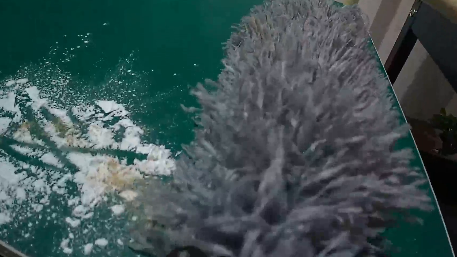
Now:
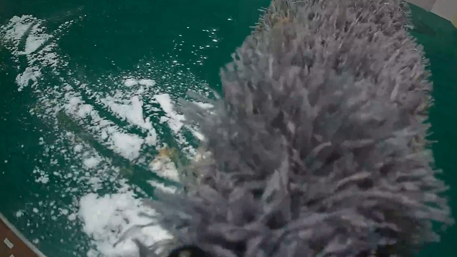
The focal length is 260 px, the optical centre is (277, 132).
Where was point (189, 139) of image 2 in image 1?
[44, 114]
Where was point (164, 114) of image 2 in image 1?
[30, 101]
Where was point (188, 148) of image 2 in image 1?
[43, 121]
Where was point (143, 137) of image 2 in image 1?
[12, 118]
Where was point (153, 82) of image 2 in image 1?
[27, 80]
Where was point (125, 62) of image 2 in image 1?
[10, 70]
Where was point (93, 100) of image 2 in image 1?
out of view
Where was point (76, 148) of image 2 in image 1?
out of view
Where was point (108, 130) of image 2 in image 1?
out of view
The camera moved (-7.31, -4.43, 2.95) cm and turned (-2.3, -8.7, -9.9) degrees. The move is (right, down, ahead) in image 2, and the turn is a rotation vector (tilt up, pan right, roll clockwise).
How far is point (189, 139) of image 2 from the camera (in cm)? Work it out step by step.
Same point in image 1: (44, 114)
Lens distortion: too large to triangulate
Estimated depth ≈ 13.5 cm
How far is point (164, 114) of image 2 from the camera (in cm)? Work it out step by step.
Same point in image 1: (30, 101)
Lens distortion: too large to triangulate
Estimated depth ≈ 14.2 cm
